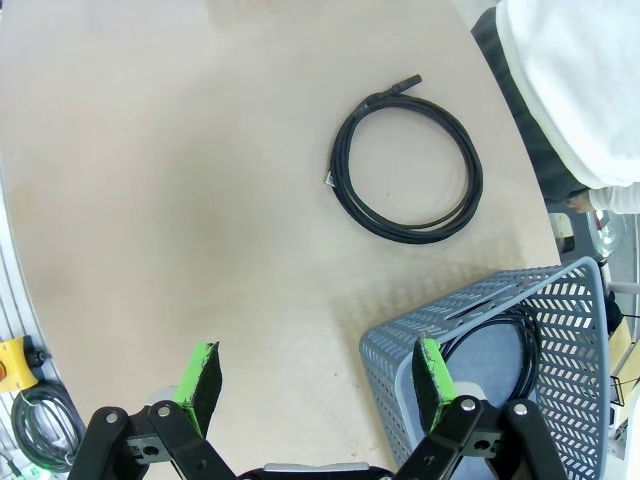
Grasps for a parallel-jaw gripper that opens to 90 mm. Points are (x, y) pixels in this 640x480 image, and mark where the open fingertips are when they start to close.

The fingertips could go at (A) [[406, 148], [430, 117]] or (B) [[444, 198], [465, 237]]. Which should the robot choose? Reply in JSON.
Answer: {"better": "B", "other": "too_narrow"}

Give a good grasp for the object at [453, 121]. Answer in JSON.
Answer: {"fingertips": [[443, 145], [464, 115]]}

